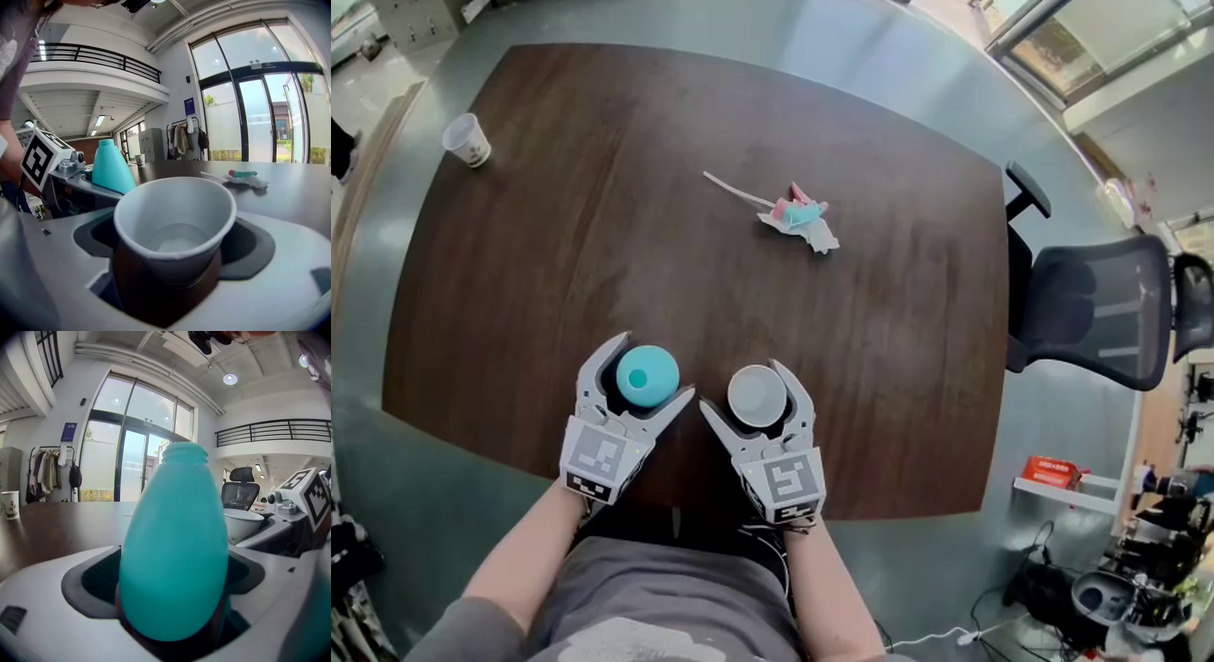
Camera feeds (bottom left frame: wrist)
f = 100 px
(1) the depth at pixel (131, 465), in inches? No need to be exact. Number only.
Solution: 99
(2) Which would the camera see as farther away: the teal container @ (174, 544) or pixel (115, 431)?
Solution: pixel (115, 431)
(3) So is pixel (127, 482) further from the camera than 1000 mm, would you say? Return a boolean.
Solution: true
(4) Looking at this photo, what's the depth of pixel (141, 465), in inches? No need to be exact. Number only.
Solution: 104
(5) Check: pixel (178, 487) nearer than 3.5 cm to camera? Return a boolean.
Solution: false
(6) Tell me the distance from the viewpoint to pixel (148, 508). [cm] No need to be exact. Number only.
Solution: 7
